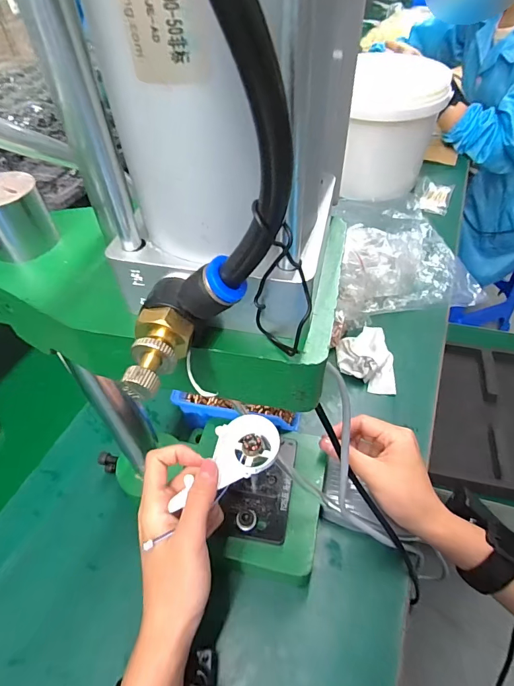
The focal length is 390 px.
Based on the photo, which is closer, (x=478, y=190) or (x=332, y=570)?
(x=332, y=570)

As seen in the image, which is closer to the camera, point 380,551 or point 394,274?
point 380,551

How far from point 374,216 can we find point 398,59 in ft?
1.029

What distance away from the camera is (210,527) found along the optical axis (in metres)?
0.291

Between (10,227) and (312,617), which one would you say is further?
(312,617)

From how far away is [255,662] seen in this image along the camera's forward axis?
0.315m

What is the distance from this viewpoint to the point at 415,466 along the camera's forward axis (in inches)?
13.29

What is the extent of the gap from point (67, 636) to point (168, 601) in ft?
0.549

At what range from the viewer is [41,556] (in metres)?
0.373

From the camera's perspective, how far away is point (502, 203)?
1.065 meters

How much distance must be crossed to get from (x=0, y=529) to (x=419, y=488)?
39.7 cm

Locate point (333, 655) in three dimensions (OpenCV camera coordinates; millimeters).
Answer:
(62, 254, 321)

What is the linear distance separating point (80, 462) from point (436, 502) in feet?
1.160

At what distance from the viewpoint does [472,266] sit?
120.4cm

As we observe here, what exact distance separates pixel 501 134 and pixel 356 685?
982mm

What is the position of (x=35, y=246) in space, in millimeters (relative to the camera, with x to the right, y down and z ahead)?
(-104, -46, 186)

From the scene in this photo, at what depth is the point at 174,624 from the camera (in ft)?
0.781

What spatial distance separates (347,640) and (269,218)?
0.366 meters

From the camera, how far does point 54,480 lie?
418 millimetres

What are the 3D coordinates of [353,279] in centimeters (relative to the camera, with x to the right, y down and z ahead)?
(13.0, -8.6, 53.6)

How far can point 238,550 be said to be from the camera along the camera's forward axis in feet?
1.088

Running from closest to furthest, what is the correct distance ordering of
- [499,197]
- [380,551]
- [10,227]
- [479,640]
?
[10,227]
[380,551]
[479,640]
[499,197]

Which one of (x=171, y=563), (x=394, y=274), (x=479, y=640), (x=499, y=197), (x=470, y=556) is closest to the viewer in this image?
(x=171, y=563)
